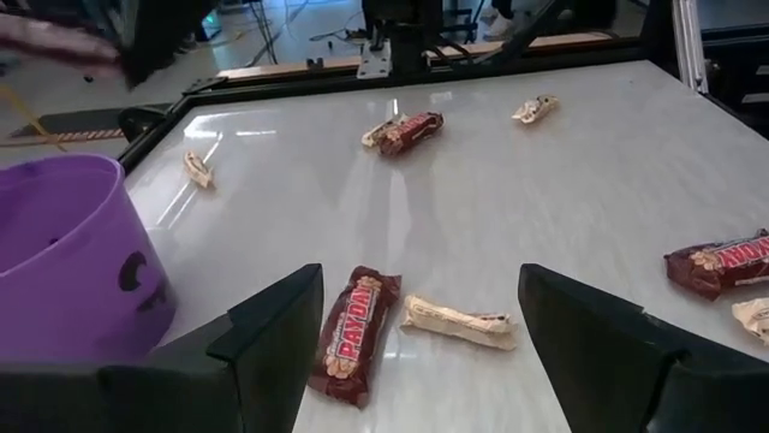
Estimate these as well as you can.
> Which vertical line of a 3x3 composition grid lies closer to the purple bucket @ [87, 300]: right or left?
left
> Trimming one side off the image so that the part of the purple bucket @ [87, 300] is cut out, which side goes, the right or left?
left
